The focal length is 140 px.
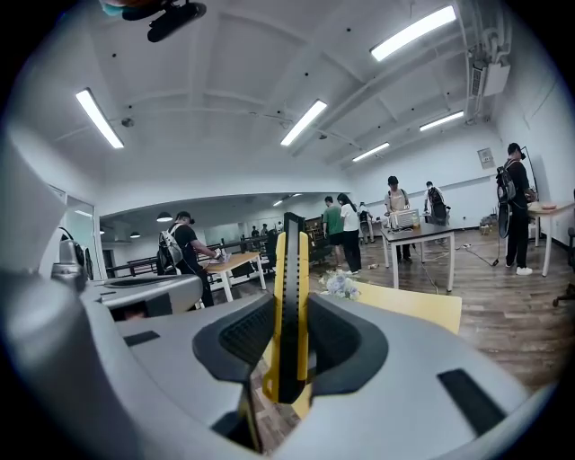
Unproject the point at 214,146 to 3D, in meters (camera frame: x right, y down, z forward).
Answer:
(-1.782, -1.914, 2.647)

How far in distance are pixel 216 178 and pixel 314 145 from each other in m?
2.825

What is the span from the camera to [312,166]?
4.235 metres

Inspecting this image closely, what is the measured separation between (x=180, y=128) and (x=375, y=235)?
658.7 centimetres

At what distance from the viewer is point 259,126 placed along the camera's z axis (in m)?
2.547

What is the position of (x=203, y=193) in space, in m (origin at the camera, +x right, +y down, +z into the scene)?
(-1.829, -0.745, 2.523)

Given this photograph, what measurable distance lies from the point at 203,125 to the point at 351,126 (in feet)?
11.325

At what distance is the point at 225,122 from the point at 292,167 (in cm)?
214.0

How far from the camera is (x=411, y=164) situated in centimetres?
325.7

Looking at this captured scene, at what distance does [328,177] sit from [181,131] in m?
4.410

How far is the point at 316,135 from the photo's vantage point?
3020mm

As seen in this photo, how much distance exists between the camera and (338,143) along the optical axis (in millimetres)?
3579

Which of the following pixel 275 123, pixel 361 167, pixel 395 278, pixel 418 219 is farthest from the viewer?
pixel 361 167

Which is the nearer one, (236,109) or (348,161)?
(236,109)

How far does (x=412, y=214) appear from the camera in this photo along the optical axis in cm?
151.6

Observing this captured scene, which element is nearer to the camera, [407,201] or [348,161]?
[407,201]

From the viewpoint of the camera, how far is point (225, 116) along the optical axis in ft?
6.770

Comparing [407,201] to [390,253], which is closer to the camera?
[407,201]

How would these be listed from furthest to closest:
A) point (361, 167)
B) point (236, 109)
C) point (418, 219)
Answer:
point (361, 167) > point (236, 109) > point (418, 219)

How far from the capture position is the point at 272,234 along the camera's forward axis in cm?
282.2

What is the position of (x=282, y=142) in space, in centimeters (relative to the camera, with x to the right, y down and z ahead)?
(-15.7, -161.0, 227.9)

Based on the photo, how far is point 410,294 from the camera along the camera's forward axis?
403 millimetres

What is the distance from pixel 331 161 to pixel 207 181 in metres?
3.950
